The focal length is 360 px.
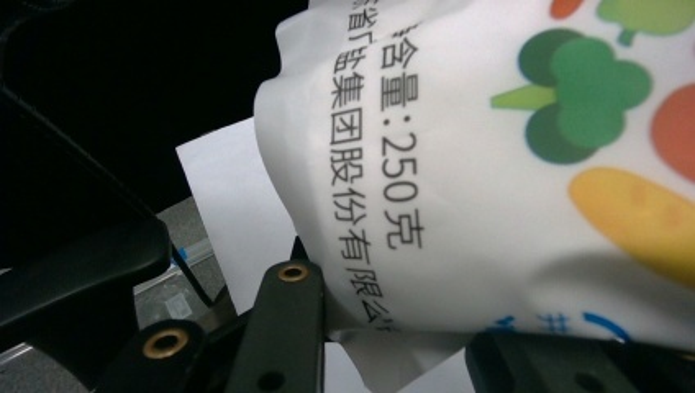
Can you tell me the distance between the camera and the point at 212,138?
0.405 metres

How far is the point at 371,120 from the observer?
0.065m

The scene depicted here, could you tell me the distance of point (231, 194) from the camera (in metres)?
0.317

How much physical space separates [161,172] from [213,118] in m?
0.237

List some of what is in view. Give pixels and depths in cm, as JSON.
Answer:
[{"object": "canister", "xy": [492, 164], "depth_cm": 5.6}]

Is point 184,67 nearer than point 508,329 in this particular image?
No

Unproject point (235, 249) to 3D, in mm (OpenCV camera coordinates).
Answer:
(-83, 40, 263)

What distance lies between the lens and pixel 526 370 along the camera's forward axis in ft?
0.183

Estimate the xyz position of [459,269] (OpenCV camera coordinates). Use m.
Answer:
(0.019, 0.012, 0.060)

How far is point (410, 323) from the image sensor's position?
7.1 cm

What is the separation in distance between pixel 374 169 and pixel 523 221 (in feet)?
0.083

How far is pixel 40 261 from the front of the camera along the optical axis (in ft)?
1.132

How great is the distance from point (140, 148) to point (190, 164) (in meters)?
0.806

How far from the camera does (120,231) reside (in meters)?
0.366

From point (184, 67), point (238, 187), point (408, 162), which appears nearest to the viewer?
point (408, 162)

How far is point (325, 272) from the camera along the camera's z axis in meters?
0.077

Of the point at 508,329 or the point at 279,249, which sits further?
the point at 279,249

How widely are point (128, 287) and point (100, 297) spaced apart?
0.023 metres
